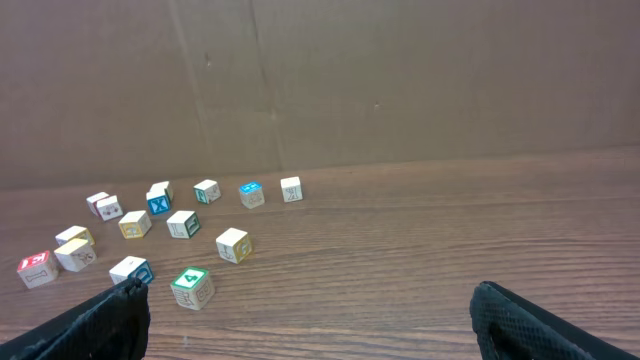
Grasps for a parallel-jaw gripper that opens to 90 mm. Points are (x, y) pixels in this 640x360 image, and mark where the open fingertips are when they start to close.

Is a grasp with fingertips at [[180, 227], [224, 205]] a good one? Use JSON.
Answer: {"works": false, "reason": "finger_hits_object"}

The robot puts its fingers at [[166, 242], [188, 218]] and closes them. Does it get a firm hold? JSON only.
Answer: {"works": true}

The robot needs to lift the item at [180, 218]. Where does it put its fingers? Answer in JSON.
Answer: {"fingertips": [[164, 237], [206, 221]]}

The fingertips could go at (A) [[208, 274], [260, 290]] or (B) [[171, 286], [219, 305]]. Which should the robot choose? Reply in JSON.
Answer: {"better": "B", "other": "slips"}

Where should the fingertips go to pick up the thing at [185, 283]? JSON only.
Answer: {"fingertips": [[167, 301], [223, 286]]}

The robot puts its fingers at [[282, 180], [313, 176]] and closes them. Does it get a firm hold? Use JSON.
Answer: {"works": false, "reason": "misses"}

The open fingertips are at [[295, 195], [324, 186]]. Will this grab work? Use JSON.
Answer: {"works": false, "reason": "finger_hits_object"}

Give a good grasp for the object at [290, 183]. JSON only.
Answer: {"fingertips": [[278, 199], [308, 191]]}

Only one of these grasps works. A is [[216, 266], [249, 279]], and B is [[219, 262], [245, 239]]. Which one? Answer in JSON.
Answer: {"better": "B", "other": "misses"}

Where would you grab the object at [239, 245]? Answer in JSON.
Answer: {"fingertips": [[217, 270], [251, 234]]}

